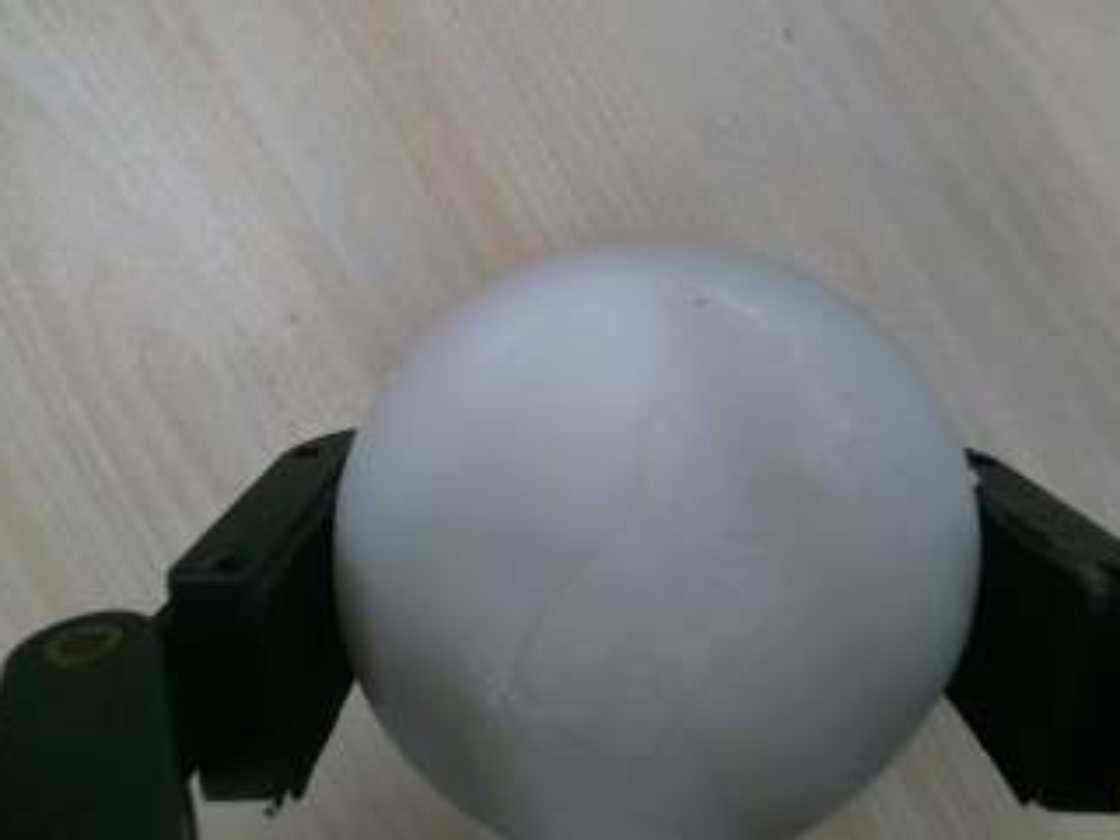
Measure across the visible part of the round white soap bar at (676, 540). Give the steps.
Physical span ~ 6.2 cm
Edge pixels: (337, 540), (974, 540)
Apparent span = 974 - 337 = 637 px
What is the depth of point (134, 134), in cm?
12.4
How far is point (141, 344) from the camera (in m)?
0.127
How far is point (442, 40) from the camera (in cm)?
12.2
